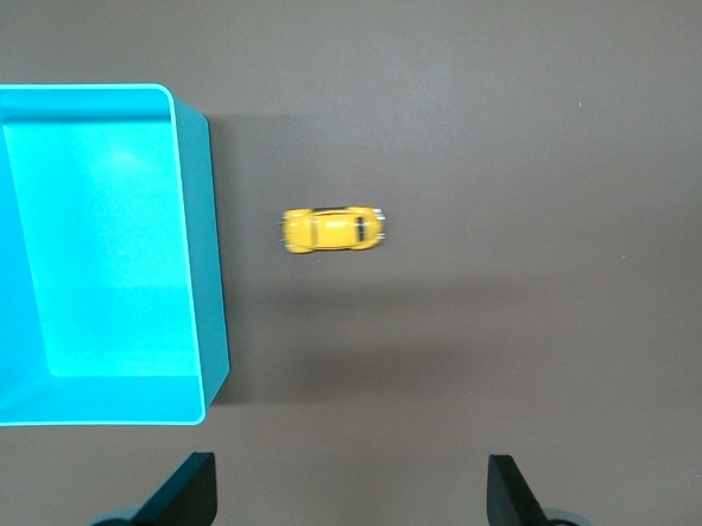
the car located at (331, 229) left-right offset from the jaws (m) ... 0.044 left
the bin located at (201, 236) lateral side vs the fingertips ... left
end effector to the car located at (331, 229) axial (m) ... 0.322
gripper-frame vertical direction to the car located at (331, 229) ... up
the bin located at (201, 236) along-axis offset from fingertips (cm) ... 30.4
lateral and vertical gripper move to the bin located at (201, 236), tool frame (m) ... 0.173 left; 0.089 up
